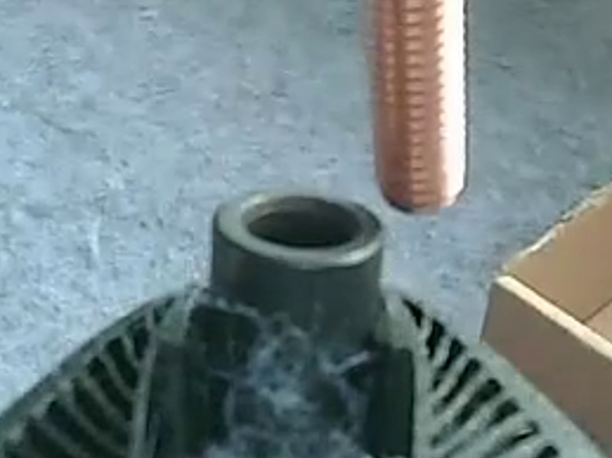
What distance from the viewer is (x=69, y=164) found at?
363 mm

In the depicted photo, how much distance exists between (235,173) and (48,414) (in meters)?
0.267

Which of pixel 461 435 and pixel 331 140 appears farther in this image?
pixel 331 140

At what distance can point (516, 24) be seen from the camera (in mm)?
473

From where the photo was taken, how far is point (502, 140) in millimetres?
396

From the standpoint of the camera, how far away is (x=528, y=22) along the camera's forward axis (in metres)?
0.476

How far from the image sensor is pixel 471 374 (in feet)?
0.363

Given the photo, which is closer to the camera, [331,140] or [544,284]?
[544,284]

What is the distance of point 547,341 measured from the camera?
24.8 cm

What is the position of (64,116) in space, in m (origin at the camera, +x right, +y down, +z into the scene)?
(-0.087, -0.040, 0.385)

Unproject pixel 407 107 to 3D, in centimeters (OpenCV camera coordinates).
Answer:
(1.1, -1.3, 11.3)

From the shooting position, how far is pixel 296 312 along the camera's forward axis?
0.108 m

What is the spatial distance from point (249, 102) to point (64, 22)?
95 millimetres

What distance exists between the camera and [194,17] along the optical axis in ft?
1.489

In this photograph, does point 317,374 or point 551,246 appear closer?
point 317,374

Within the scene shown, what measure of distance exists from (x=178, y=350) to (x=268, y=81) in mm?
312

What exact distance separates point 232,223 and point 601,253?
208 millimetres

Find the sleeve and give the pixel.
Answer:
(298, 251)
